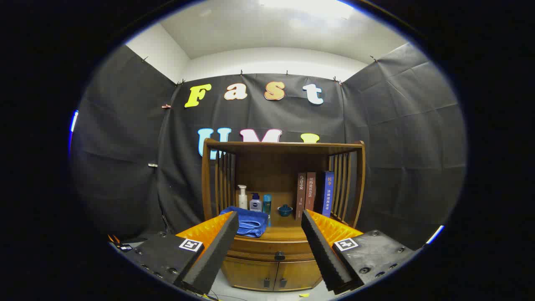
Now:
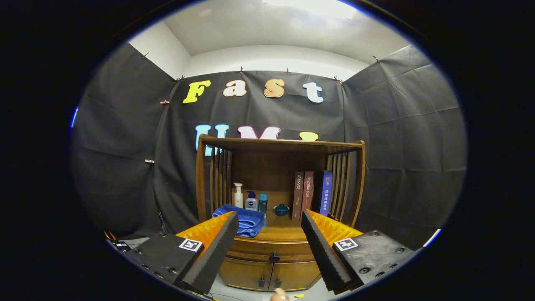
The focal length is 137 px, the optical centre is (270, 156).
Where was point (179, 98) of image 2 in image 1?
[180, 102]
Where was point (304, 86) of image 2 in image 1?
[304, 88]
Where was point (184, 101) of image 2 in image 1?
[185, 105]
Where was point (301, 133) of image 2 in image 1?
[302, 135]
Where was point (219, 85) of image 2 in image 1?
[220, 88]
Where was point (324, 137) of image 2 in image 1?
[325, 138]
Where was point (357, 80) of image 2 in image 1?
[356, 81]
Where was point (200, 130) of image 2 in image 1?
[202, 133]
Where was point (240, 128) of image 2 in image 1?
[242, 132]
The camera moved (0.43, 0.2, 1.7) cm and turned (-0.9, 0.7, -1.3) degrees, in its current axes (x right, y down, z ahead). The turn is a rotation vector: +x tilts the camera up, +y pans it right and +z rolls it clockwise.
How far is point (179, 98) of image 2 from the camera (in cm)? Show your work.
Same point in image 1: (180, 102)
Lens distortion: too large to triangulate
Estimated depth ≈ 105.8 cm
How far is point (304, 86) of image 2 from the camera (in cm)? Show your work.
Same point in image 1: (304, 88)
Lens distortion: too large to triangulate
Estimated depth ≈ 114.9 cm
